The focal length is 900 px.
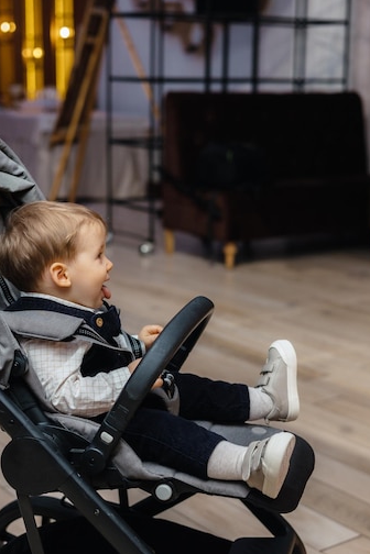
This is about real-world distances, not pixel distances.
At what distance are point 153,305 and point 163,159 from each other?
145cm

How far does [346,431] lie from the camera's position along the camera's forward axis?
253 cm

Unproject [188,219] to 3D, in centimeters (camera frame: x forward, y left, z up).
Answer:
(496, -2, 32)

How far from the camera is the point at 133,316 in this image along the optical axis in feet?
12.1

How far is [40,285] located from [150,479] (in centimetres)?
37

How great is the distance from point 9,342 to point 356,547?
0.98 m

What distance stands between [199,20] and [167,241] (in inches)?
63.2

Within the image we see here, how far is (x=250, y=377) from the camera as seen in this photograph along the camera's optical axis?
116 inches

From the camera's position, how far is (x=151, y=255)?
16.7ft

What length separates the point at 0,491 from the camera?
212cm

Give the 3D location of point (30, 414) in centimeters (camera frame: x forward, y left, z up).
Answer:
(134, 23, -21)

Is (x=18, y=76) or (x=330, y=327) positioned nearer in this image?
(x=330, y=327)

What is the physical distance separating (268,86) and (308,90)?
44cm

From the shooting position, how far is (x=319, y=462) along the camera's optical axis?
233 cm

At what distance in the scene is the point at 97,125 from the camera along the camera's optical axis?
22.6 feet

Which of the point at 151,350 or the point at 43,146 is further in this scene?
the point at 43,146

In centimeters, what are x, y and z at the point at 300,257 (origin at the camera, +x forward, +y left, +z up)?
(510, -65, 11)

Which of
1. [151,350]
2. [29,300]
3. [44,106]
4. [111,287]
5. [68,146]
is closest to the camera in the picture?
[151,350]

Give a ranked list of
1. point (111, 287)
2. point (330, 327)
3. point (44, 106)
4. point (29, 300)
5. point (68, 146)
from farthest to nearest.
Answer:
1. point (44, 106)
2. point (68, 146)
3. point (111, 287)
4. point (330, 327)
5. point (29, 300)

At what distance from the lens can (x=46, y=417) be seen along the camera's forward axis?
135cm

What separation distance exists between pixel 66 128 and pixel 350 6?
2.02m

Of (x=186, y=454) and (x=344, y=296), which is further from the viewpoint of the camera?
(x=344, y=296)

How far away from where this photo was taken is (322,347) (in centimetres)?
334
